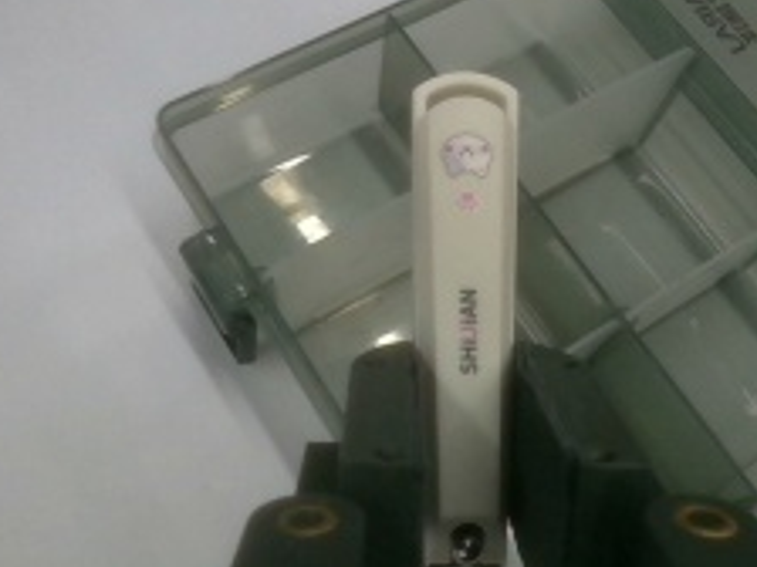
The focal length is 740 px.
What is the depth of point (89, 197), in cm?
20.2
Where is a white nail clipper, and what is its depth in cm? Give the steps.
Position in the image: (468, 102)
Opposite edges: (464, 75), (464, 565)
Span in the image = 565 - 75 = 490 px
Physical span ≈ 5.9 cm
Depth = focal length · physical span / span in the image = 740 · 5.9 / 490 = 8.9 cm
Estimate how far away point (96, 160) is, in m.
0.206
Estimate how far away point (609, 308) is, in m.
0.159
